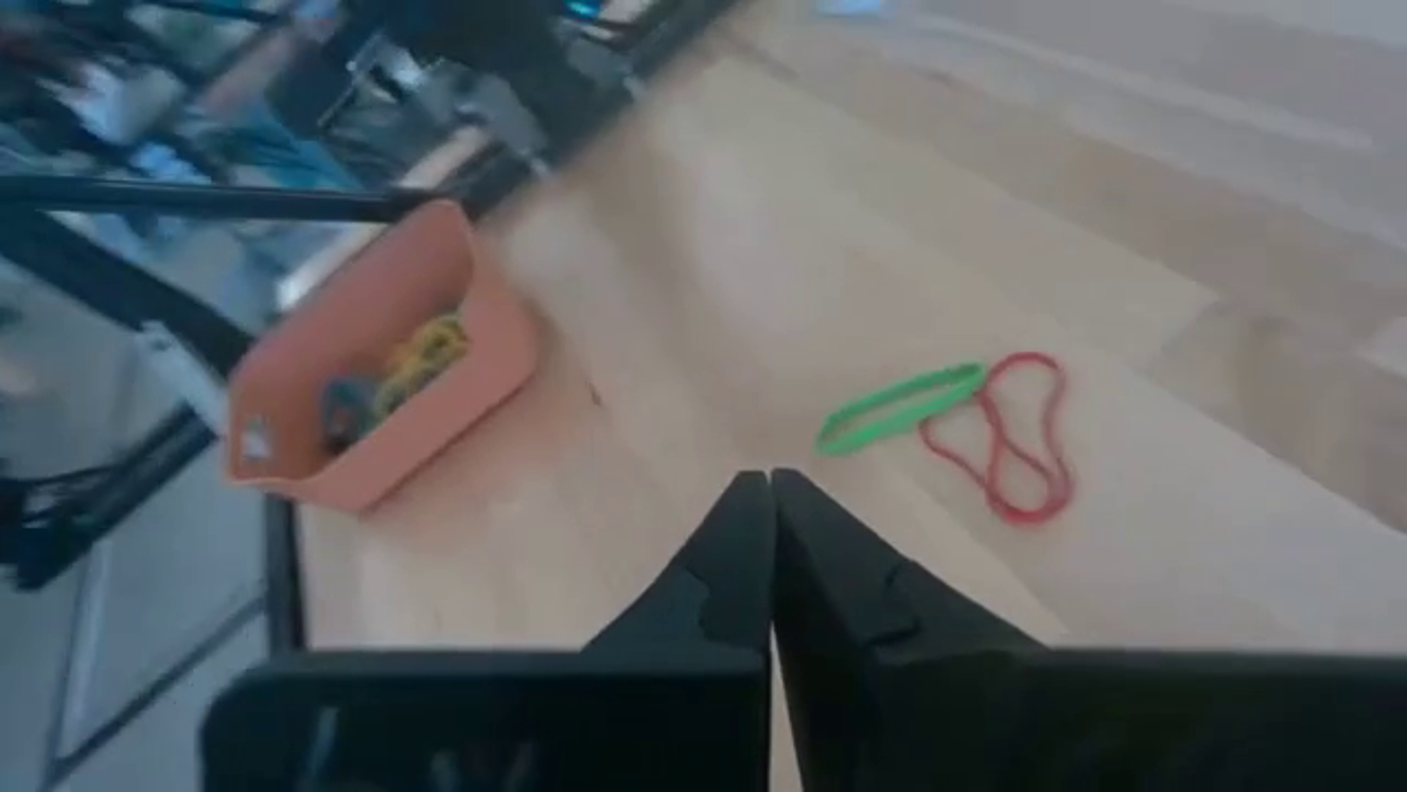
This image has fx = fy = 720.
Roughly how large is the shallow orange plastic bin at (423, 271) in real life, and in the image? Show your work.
Real size ≈ 20.1 cm
Edges: (237, 482), (499, 271)
Size in the image = √((499 - 237)² + (482 - 271)²) = 336 px
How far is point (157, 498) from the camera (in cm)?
63.7
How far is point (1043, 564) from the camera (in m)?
0.263
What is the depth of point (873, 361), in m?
0.348
